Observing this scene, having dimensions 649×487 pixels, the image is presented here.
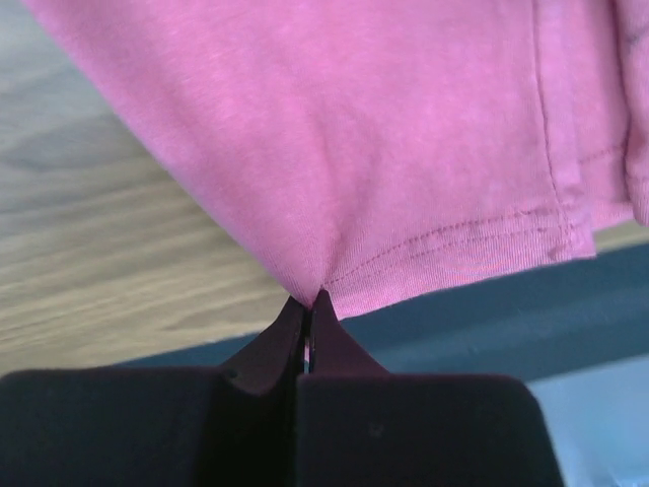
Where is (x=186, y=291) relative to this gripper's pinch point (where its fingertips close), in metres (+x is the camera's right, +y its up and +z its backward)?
(-0.055, -0.002, -0.021)

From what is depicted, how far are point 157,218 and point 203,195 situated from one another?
2.1 centimetres

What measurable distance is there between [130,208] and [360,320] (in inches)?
4.67

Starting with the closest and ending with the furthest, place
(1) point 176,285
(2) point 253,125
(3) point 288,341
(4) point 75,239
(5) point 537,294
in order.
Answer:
(3) point 288,341 < (2) point 253,125 < (4) point 75,239 < (1) point 176,285 < (5) point 537,294

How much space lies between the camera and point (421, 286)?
15.9cm

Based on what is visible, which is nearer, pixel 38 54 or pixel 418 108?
pixel 38 54

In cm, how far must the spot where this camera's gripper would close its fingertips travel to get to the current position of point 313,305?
2.6

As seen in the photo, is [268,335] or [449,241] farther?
[449,241]

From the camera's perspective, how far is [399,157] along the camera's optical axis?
0.14 meters

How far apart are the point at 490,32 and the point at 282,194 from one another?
0.08 metres

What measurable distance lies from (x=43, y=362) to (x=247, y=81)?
0.17 meters

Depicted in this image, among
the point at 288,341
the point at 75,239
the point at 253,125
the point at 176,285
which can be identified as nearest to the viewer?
the point at 288,341

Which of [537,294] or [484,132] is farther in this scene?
[537,294]

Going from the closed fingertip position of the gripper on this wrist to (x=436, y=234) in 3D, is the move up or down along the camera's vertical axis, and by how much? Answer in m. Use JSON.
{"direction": "up", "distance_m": 0.022}

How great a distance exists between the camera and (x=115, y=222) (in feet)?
0.46

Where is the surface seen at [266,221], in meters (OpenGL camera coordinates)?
(-0.022, 0.010, -0.143)

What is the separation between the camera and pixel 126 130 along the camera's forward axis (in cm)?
11.9

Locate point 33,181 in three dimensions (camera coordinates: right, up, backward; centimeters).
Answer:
(-9.4, 2.2, -12.5)

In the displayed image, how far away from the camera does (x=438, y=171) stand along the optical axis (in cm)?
14.0

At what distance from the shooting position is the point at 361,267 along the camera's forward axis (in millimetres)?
154

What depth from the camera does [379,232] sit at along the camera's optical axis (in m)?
0.15

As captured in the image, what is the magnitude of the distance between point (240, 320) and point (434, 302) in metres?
0.10

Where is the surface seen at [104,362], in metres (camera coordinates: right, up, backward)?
(-0.111, -0.057, -0.196)

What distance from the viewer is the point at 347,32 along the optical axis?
10.8 centimetres

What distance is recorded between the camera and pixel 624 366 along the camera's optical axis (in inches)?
11.35

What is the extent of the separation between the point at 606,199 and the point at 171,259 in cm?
17.3

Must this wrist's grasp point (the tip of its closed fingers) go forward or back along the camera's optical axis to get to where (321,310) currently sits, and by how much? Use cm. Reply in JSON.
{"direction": "back", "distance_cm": 3.3}
